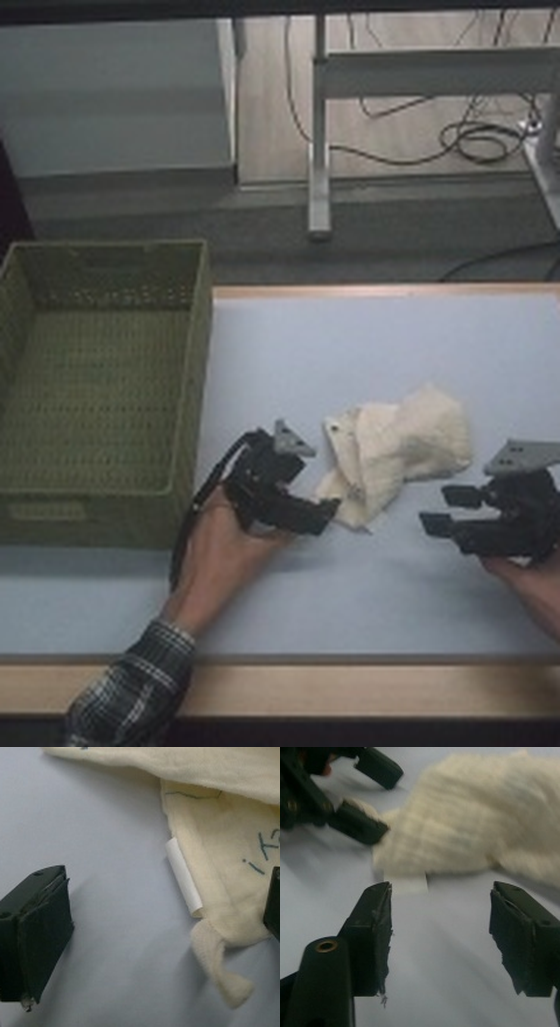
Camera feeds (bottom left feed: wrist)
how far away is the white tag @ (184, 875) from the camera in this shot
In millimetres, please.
99 millimeters

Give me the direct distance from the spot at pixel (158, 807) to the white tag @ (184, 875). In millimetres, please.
43 millimeters

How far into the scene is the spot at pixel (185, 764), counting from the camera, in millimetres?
104 millimeters

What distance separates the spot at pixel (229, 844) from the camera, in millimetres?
106 millimeters

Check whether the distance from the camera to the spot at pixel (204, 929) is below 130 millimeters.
yep

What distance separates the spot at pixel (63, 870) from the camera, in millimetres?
90 millimeters

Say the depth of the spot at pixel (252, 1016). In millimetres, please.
93 millimeters

